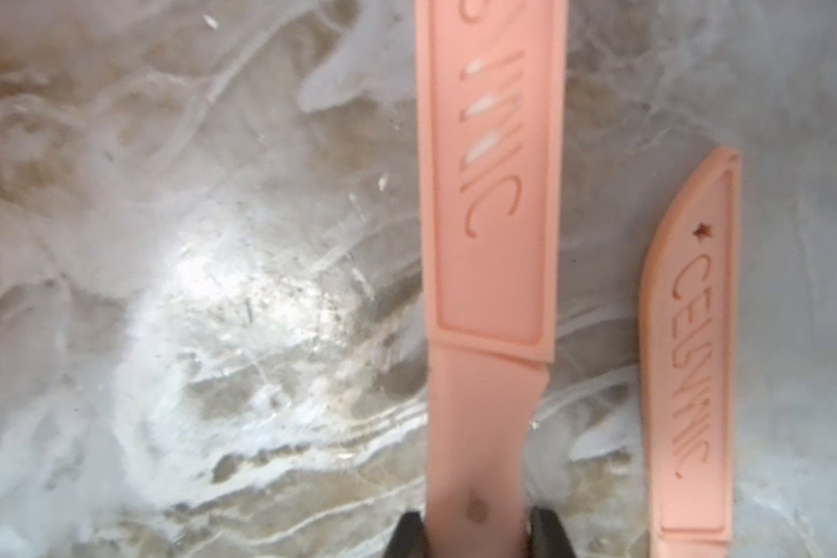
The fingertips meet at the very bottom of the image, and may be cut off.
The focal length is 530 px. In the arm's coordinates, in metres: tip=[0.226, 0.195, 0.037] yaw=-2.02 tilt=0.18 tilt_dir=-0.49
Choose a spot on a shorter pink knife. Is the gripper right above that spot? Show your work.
Shorter pink knife: pixel (694, 359)
Going straight down, the gripper lands at: (483, 541)
Error right in the picture ≈ 0.045 m
Error up in the picture ≈ 0.021 m
Picture right, in the arm's axes = (cos(yaw), sin(yaw)) = (cos(-2.02), sin(-2.02)) = (-0.434, -0.901)
Picture up, in the arm's axes = (-sin(yaw), cos(yaw)) = (0.901, -0.434)
Move = error right · picture right + error up · picture up = 0.045 · (-0.434, -0.901) + 0.021 · (0.901, -0.434) = (-0.001, -0.050) m
New position = tip + move = (0.226, 0.195) + (-0.001, -0.050) = (0.225, 0.145) m
Length of the move = √((-0.001)² + (-0.050)²) = 0.050 m
Lined up (within 0.02 m)? 0.050 ≥ 0.02, so no
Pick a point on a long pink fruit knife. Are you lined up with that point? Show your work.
Long pink fruit knife: pixel (495, 97)
Going straight down, the gripper lands at: (483, 541)
Error right in the picture ≈ 0.001 m
Error up in the picture ≈ 0.072 m
Picture right, in the arm's axes = (cos(yaw), sin(yaw)) = (cos(-2.02), sin(-2.02)) = (-0.434, -0.901)
Picture up, in the arm's axes = (-sin(yaw), cos(yaw)) = (0.901, -0.434)
Move = error right · picture right + error up · picture up = 0.001 · (-0.434, -0.901) + 0.072 · (0.901, -0.434) = (0.064, -0.032) m
New position = tip + move = (0.226, 0.195) + (0.064, -0.032) = (0.290, 0.163) m
Length of the move = √(0.064² + (-0.032)²) = 0.072 m
Lined up (within 0.02 m)? 0.072 ≥ 0.02, so no
